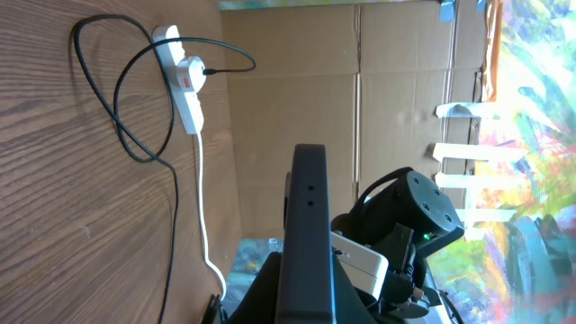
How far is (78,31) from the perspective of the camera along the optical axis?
1.001ft

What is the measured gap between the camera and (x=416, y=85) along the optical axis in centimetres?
98.9

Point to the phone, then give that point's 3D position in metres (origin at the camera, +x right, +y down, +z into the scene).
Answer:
(309,224), at (0.006, 0.018, 0.086)

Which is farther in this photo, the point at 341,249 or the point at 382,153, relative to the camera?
the point at 382,153

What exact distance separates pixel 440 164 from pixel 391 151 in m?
0.185

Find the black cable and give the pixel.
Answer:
(119, 121)

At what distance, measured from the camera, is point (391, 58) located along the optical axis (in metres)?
0.971

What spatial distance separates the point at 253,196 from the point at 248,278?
1.177ft

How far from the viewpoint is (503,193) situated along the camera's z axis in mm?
1087

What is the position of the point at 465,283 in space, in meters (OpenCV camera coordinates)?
(0.724, 0.497, 1.187)

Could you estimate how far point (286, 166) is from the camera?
1072mm

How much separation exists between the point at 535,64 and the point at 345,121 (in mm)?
665

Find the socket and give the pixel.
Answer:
(184, 90)

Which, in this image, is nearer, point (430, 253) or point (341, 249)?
point (341, 249)

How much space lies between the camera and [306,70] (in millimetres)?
989

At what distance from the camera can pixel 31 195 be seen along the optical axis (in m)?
0.246

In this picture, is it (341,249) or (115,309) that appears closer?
(341,249)

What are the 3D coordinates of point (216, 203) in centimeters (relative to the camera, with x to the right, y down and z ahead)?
(-19.8, 11.3, 79.9)

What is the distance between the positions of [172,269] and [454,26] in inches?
41.92

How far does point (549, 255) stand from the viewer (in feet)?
3.766
